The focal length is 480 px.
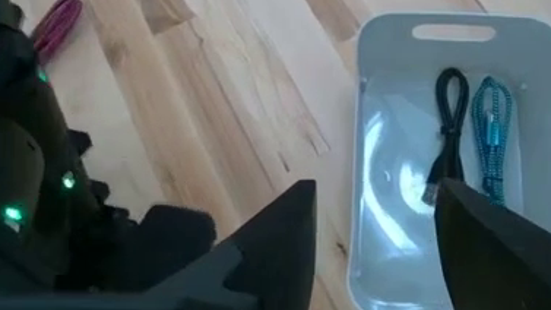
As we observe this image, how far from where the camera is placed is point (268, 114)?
38.6cm

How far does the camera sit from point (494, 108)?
0.343 m

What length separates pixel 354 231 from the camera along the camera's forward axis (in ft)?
1.097

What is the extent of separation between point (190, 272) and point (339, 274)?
11.67 inches

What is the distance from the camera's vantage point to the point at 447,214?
0.092 metres

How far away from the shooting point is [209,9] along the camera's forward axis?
1.367 feet

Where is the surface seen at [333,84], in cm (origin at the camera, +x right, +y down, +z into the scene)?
(4.9, -5.9, 38.5)

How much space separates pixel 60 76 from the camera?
0.420 meters

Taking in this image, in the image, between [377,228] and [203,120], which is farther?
[203,120]

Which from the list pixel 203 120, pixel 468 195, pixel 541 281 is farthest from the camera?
pixel 203 120

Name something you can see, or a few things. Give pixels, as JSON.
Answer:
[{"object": "black cable", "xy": [449, 132]}, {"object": "bin", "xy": [545, 218]}]

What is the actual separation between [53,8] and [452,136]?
358mm

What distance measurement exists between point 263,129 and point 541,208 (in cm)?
21.3

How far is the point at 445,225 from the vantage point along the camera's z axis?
0.095 metres

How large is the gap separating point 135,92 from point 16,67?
0.727ft

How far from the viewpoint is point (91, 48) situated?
1.386ft

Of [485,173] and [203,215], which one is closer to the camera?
[203,215]

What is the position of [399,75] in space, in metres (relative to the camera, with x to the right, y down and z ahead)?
(0.100, -0.064, 0.366)
